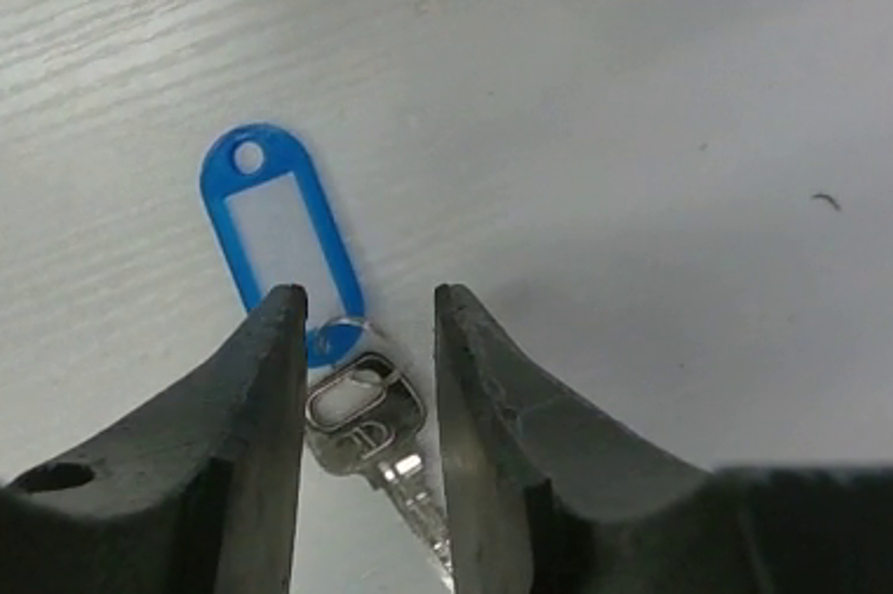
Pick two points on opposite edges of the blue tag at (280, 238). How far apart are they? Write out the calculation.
Real size ≈ 4.9 cm
Opposite edges: (238, 130), (329, 364)
Apparent size = √((329 − 238)² + (364 − 130)²) = 251 px
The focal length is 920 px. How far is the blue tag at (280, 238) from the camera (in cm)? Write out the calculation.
Distance = focal length × real size / apparent size = 920 × 4.9 / 251 = 18.0 cm
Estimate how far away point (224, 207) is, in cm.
17.8
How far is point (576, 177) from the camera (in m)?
0.18
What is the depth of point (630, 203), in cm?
17.6
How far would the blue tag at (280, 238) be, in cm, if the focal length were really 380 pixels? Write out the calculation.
Distance = focal length × real size / apparent size = 380 × 4.9 / 251 = 7.4 cm
